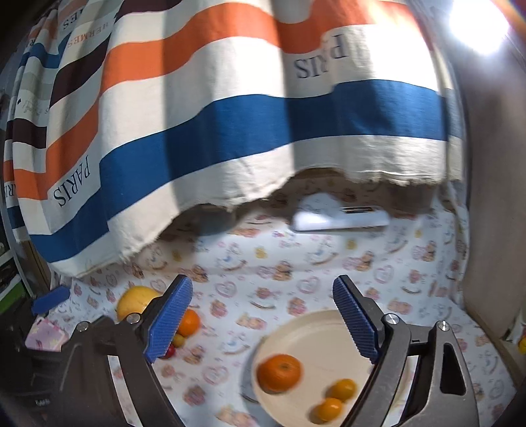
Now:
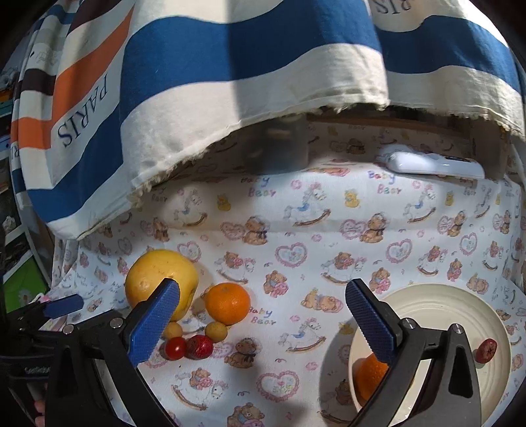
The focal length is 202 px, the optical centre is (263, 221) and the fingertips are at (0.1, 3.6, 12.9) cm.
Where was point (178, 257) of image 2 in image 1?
[151, 291]
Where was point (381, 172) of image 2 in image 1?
[284, 231]
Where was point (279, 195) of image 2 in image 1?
[210, 251]
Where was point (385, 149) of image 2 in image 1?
[304, 201]
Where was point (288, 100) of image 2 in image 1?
[207, 193]
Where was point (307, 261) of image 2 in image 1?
[238, 293]
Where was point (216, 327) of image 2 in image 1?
[177, 338]
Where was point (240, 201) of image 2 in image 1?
[187, 255]
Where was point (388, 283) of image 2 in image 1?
[304, 308]
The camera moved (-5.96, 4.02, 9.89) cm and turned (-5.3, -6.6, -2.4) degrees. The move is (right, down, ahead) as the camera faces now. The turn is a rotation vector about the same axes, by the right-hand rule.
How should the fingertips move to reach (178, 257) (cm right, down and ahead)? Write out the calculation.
Match in image 1: (151, 291)
Lens distortion: too large to triangulate
Depth ≈ 20.8 cm
Right of the camera ≈ -9.4 cm
Down from the camera ≈ 4.0 cm
Offset = (right, down, depth) − fingertips = (-9.4, 4.0, 20.8) − (0.1, 3.6, 12.9) = (-9.5, 0.4, 7.9) cm
If I closed now, would that point be between the fingertips? no
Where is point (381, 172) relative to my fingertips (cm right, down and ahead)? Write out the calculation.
Match in image 1: (284, 231)
Lens distortion: too large to triangulate
Depth ≈ 17.8 cm
Right of the camera ≈ 12.2 cm
Down from the camera ≈ -5.1 cm
Offset = (right, down, depth) − fingertips = (12.2, -5.1, 17.8) − (0.1, 3.6, 12.9) = (12.1, -8.7, 4.9) cm
If I closed now, would that point be between the fingertips? no
